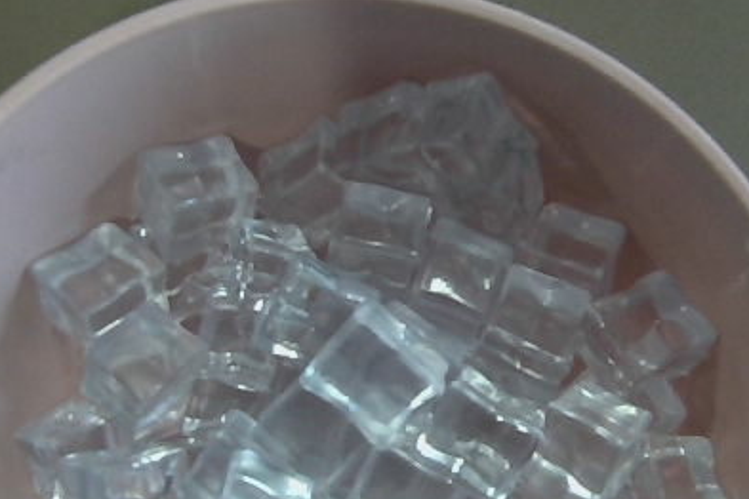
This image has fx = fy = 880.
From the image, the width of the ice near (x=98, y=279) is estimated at 0.030 metres.
